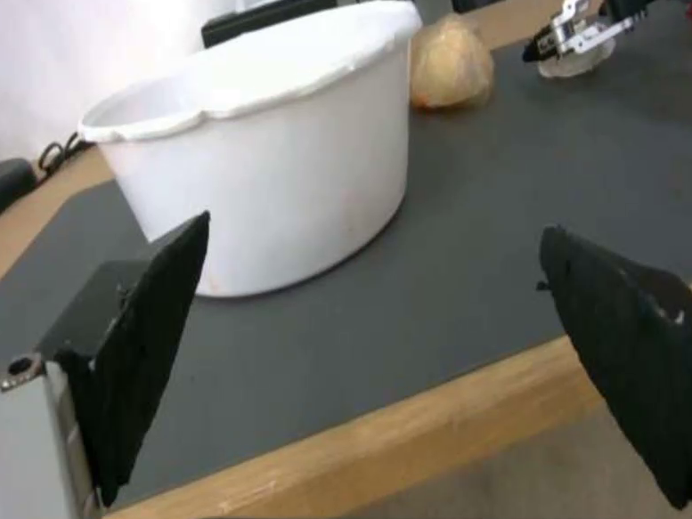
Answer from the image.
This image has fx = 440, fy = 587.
Tell me which of point [677, 327] and point [246, 455] sits nearer to the lens. Return JSON.
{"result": "point [677, 327]"}

Tell me which of point [363, 159] and point [436, 1] sits nearer to the lens. Return JSON.
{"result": "point [363, 159]"}

Tell me which of point [487, 414] and point [459, 38] sits nearer to the lens. Return JSON.
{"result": "point [487, 414]"}

What distance is point [268, 336] from the camera at? I need it in inches. Return JSON.
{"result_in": 9.0}

How much is the distance from point [268, 336] to point [459, 38]? I need it in inches. Return JSON.
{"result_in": 10.9}

